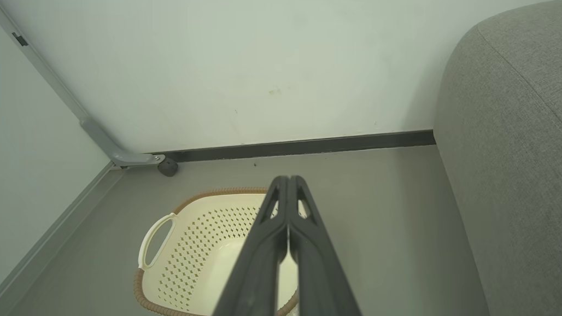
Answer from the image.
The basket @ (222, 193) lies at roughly 21.5 inches from the camera.
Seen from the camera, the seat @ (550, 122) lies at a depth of 8.7 inches.
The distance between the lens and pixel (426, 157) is 25.1 inches.
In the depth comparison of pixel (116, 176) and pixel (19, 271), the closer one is pixel (19, 271).
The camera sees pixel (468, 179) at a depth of 14.0 inches.
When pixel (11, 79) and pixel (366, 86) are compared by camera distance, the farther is pixel (11, 79).
